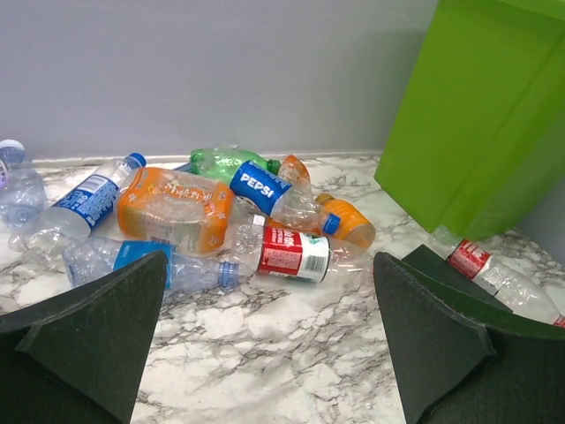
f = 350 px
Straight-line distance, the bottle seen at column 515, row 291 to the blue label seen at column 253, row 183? 16.5 in
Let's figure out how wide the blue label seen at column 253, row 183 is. 2.0 in
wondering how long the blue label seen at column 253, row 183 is 2.9 in
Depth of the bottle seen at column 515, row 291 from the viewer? 20.0 in
